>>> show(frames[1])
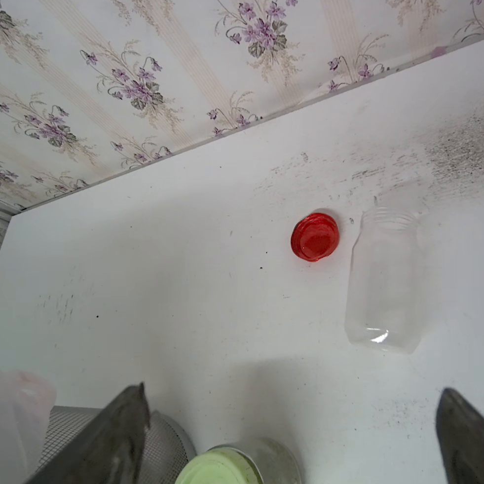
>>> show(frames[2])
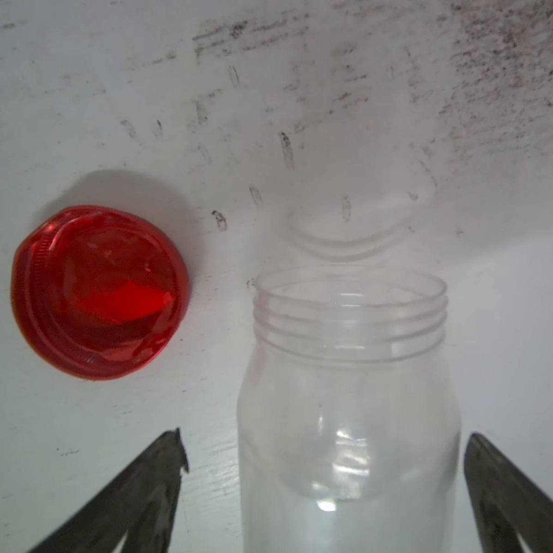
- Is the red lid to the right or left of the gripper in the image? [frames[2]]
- Left
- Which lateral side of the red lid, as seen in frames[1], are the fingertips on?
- Left
